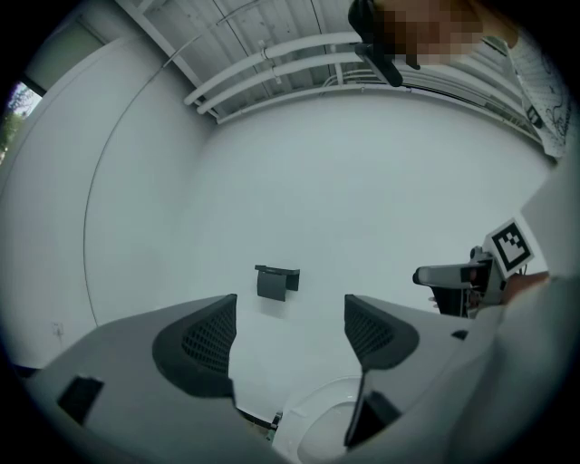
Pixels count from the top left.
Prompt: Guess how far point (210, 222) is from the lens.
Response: about 85.6cm

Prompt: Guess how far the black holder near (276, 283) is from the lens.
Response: about 51.5cm

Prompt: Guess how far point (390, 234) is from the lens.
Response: about 52.1cm

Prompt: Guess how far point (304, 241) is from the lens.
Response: about 62.9cm

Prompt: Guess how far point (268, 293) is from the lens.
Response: about 52.0cm

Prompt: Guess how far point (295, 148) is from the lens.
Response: about 80.6cm

